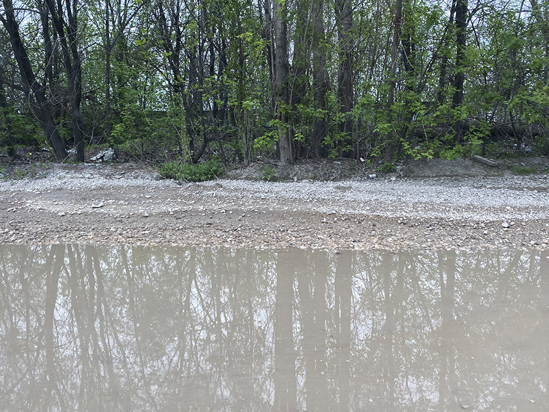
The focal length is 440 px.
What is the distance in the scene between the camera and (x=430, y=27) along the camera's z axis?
10003mm

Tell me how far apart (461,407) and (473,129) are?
8.37m

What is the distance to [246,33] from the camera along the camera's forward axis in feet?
33.1

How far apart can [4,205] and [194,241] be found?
16.0 feet

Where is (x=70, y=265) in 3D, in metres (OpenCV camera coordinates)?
(-3.11, 0.91, 6.68)

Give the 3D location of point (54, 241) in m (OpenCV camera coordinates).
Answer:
(-3.84, 0.62, 7.60)

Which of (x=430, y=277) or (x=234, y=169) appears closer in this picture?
(x=430, y=277)

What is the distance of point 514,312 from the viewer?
487 centimetres

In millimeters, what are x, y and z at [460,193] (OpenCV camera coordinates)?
(3864, -270, 9334)

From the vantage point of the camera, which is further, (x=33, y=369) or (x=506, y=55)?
(x=506, y=55)

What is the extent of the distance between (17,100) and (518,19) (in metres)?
13.6

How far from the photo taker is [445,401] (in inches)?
136

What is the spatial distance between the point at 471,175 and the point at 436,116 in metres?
1.63

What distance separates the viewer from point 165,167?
11.2 m

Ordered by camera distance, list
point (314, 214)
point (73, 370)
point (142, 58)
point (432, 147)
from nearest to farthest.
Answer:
point (73, 370), point (314, 214), point (432, 147), point (142, 58)

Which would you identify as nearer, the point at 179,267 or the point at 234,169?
the point at 179,267

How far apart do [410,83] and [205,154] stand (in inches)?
229

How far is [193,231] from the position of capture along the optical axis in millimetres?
7806

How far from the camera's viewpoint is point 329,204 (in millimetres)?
8848

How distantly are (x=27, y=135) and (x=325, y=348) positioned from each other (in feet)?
43.8

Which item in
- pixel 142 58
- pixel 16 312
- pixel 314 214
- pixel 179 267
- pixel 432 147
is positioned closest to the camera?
pixel 16 312

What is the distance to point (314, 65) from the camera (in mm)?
10861

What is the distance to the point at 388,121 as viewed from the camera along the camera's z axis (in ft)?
34.0
